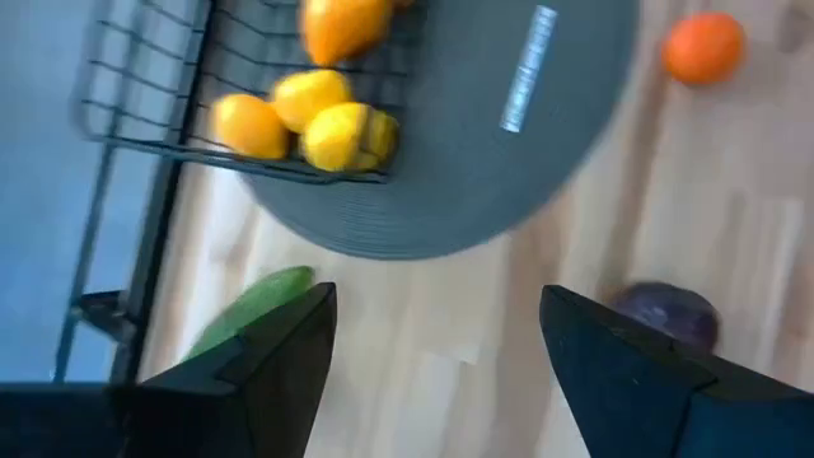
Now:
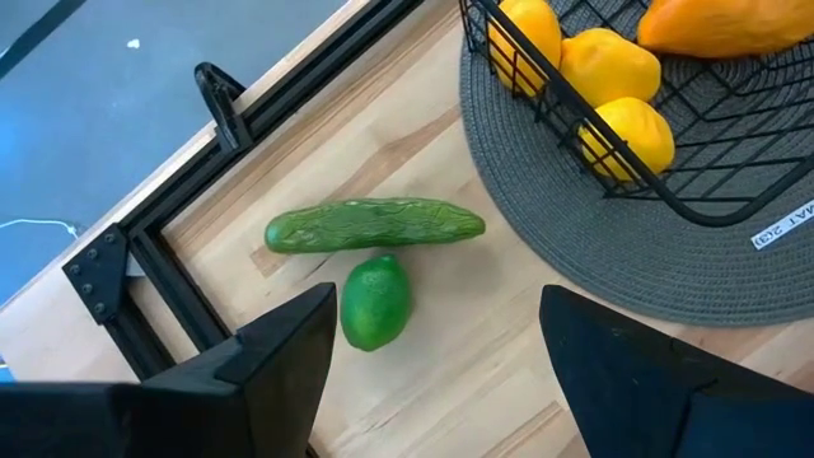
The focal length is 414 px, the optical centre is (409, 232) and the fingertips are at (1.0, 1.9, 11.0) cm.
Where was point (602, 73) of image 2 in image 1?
[302, 107]
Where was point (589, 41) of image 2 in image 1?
[281, 94]
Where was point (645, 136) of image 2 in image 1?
[358, 127]
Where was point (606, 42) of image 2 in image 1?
[291, 86]
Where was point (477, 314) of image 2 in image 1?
[363, 334]
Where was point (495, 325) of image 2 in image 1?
[380, 333]
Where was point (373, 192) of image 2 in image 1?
[242, 292]
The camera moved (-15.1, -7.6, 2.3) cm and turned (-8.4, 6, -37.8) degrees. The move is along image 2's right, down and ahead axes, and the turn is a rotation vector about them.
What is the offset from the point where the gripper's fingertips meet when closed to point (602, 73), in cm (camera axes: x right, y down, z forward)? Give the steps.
Match in image 1: (302, 107)
Lens distortion: small
With the camera's turn undone = (302, 107) rotated by (8.4, -6, 37.8) degrees = (379, -21)
Disparity in x = 379 - 602 = -223 px
Pixels from centre = 379 - 409 = -30 px
Depth = (focal length × move right - pixels from centre × move ahead) / disparity = (414 × (-15.1) - (-30) × 2.3) / (-223) = (-6251.4 - (-69)) / (-223) = -6182.4 / (-223) = 27.7 cm
Right of the camera ≈ 13.0 cm
Down from the camera ≈ -10.8 cm
From the fingertips = (right, down, depth) - fingertips = (13.0, -10.8, 27.7) - (1.0, 1.9, 11.0) = (12.0, -12.7, 16.7) cm
Between the fingers? no
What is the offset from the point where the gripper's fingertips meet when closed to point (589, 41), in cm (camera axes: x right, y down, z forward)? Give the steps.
Match in image 1: (281, 94)
Lens distortion: small
With the camera's turn undone = (281, 94) rotated by (8.4, -6, 37.8) degrees = (369, -49)
Disparity in x = 369 - 589 = -220 px
Pixels from centre = 369 - 409 = -40 px
Depth = (focal length × move right - pixels from centre × move ahead) / disparity = (414 × (-15.1) - (-40) × 2.3) / (-220) = (-6251.4 - (-92)) / (-220) = -6159.4 / (-220) = 28.0 cm
Right of the camera ≈ 12.3 cm
Down from the camera ≈ -13.1 cm
From the fingertips = (right, down, depth) - fingertips = (12.3, -13.1, 28.0) - (1.0, 1.9, 11.0) = (11.3, -15.0, 17.0) cm
Between the fingers? no
